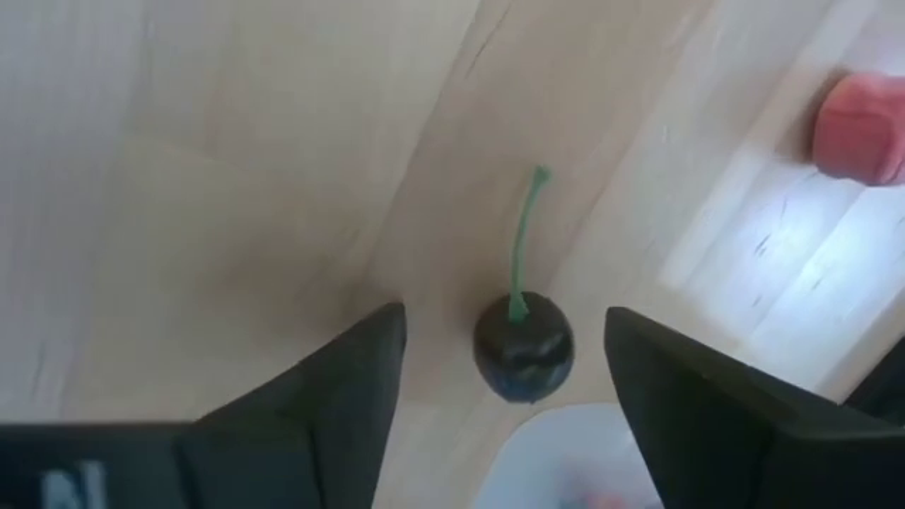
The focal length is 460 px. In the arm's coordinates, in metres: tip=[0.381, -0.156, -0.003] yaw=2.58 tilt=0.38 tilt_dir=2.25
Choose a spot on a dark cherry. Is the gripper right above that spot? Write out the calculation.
Dark cherry: at (522, 347)
Where the gripper would land: (496, 331)
Offset right in the picture ≈ 0.003 m
Offset up in the picture ≈ -0.001 m
Picture right, in the arm's axes = (cos(yaw), sin(yaw)) = (cos(2.58), sin(2.58)) = (-0.846, 0.533)
Picture up, in the arm's axes = (-sin(yaw), cos(yaw)) = (-0.533, -0.846)
Move = offset right × picture right + offset up × picture up = 0.003 × (-0.846, 0.533) + (-0.001) × (-0.533, -0.846) = (-0.002, 0.002) m
New position = tip + move = (0.381, -0.156) + (-0.002, 0.002) = (0.379, -0.154) m
Distance to move = √((-0.002)² + 0.002²) = 0.003 m
Lined up (within 0.02 m)? 0.003 < 0.02, so yes
